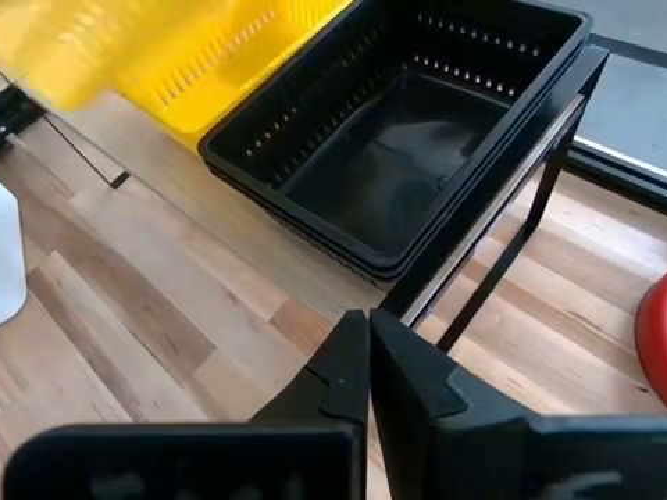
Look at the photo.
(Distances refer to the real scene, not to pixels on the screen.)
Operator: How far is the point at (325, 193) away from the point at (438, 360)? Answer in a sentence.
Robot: Measured in 3D, the distance from the point at (325, 193) to the point at (438, 360) is 17cm.
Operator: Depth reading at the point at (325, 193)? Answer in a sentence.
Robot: The camera sees the point at (325, 193) at a depth of 24cm.
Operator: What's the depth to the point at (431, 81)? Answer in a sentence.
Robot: The distance between the lens and the point at (431, 81) is 27cm.
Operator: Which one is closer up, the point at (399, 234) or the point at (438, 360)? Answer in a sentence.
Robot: Comparing the point at (399, 234) with the point at (438, 360), the nearer to the camera is the point at (438, 360).
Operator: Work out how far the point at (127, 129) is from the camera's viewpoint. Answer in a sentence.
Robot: The range from the camera to the point at (127, 129) is 33cm.
